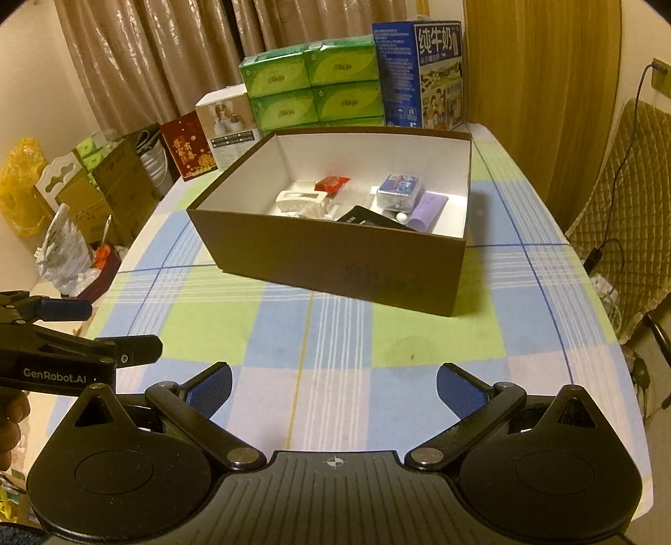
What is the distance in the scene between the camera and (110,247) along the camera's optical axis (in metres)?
1.022

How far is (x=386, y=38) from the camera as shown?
43.3cm

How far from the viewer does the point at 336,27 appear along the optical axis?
1.035 meters

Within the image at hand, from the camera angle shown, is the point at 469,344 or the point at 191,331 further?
the point at 191,331

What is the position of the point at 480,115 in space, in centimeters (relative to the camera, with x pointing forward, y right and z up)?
(63.9, 37.1, 44.2)

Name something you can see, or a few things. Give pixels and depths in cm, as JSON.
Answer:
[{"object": "red packet", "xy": [332, 183], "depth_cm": 49.8}, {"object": "blue milk carton", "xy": [420, 71], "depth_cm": 45.9}, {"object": "purple tube", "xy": [426, 212], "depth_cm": 41.9}, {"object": "blue-white box", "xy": [399, 191], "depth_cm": 43.0}, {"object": "brown open box", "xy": [319, 260], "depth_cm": 34.4}]

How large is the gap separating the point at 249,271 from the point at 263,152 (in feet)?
0.713

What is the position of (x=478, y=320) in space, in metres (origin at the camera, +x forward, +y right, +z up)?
(0.326, 0.163, -0.033)

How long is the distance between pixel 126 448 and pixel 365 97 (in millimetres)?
636

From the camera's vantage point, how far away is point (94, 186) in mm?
916

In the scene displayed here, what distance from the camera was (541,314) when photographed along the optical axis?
0.311 meters

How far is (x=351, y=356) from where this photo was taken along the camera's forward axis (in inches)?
12.87

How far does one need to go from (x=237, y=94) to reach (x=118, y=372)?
555mm

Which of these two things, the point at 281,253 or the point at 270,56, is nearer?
the point at 281,253

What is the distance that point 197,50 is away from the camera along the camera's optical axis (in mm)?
1100

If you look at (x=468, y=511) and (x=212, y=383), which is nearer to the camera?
(x=468, y=511)

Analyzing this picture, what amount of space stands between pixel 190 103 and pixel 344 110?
4.121 feet

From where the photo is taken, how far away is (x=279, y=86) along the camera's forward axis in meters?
0.512
